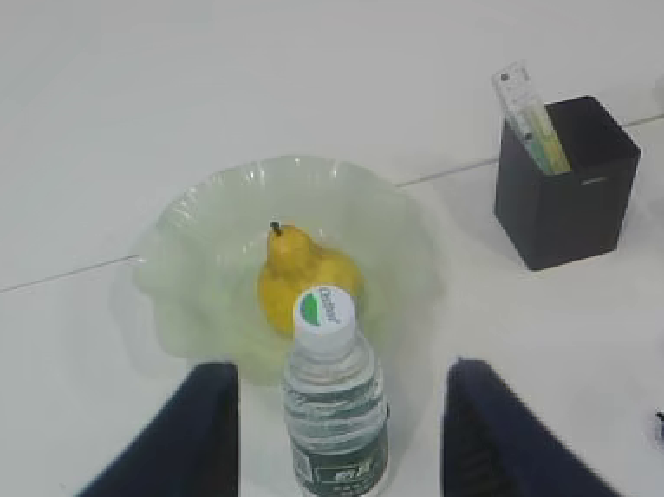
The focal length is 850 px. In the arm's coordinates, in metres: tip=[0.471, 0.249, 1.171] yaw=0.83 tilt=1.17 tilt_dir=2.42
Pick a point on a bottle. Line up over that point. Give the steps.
Bottle: at (337, 411)
Where the gripper would land: below the image
Gap right in the image ≈ -0.009 m
Gap up in the image ≈ 0.182 m
Image right, in the arm's axes = (cos(yaw), sin(yaw)) = (cos(0.83), sin(0.83)) = (0.675, 0.738)
Image up, in the arm's axes = (-sin(yaw), cos(yaw)) = (-0.738, 0.675)
Move = gap right · image right + gap up · image up = -0.009 · (0.675, 0.738) + 0.182 · (-0.738, 0.675) = (-0.140, 0.116) m
Target = tip + move = (0.471, 0.249) + (-0.140, 0.116) = (0.331, 0.365) m
Length of the move = √((-0.140)² + 0.116²) = 0.182 m
Already lined up (within 0.02 m)? 0.182 ≥ 0.02, so no
